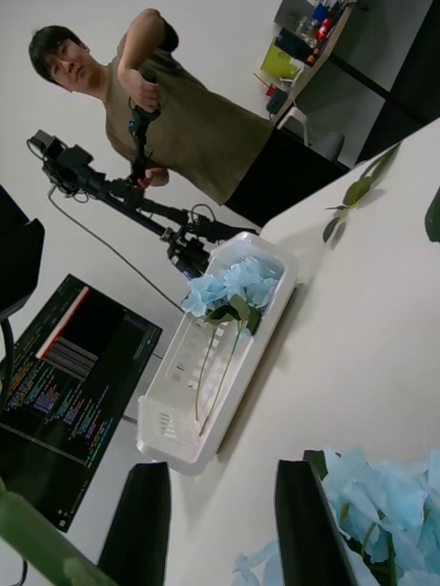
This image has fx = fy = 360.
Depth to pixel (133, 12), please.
The camera is 203.9 cm from pixel (133, 12).
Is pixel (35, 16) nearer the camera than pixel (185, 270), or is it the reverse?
Pixel (185, 270) is nearer the lens.
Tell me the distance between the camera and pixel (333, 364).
Looks like 38.3 cm.
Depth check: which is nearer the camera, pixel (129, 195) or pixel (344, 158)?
pixel (129, 195)
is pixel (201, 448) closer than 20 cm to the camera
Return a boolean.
False
